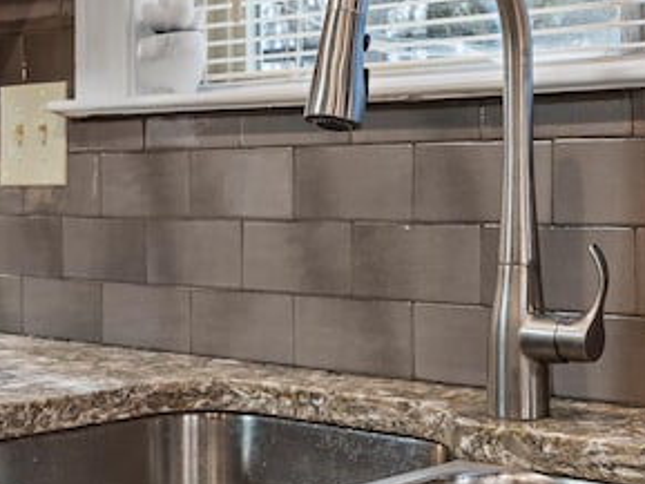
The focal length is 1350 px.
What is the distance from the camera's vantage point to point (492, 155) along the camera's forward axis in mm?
1317

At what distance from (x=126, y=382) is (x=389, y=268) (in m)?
0.30

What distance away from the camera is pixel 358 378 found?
1417 millimetres

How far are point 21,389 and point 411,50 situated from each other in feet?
1.87

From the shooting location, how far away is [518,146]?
3.80 ft

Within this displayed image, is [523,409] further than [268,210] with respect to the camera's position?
No

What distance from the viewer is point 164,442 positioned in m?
1.38

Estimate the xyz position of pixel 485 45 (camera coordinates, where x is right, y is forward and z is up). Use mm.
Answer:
(176, 1454, 212)

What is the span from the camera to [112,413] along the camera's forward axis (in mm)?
1344

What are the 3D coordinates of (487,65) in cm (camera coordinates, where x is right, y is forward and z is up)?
(17, 140, 18)

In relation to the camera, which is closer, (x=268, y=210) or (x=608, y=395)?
(x=608, y=395)

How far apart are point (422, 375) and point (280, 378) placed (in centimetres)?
15

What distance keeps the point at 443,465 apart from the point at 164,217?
61 centimetres

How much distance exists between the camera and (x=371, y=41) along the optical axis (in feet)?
4.99

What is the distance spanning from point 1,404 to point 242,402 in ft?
0.83

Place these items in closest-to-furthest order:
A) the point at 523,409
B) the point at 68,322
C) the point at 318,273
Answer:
1. the point at 523,409
2. the point at 318,273
3. the point at 68,322

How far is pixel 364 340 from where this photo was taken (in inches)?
56.5

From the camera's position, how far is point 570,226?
127 cm

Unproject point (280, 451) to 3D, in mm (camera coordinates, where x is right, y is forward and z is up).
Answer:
(-42, 1348, -208)

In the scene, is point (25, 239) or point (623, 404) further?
point (25, 239)

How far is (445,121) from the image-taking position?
1354mm

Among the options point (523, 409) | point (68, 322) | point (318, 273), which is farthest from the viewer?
point (68, 322)

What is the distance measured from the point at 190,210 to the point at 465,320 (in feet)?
1.35
